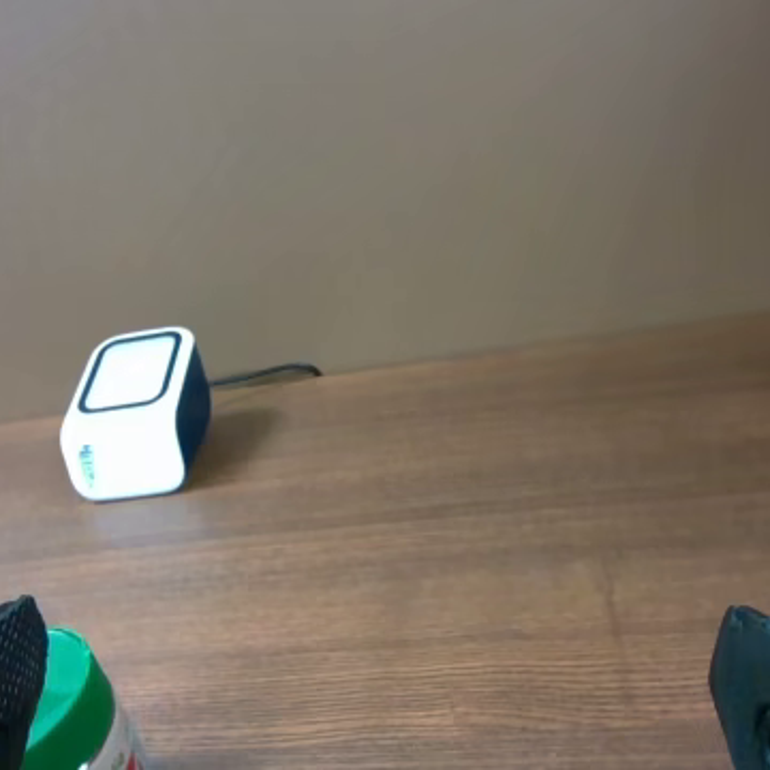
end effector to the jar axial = 8.5 cm
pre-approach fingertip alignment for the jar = left by 9.8 cm; down by 13.0 cm
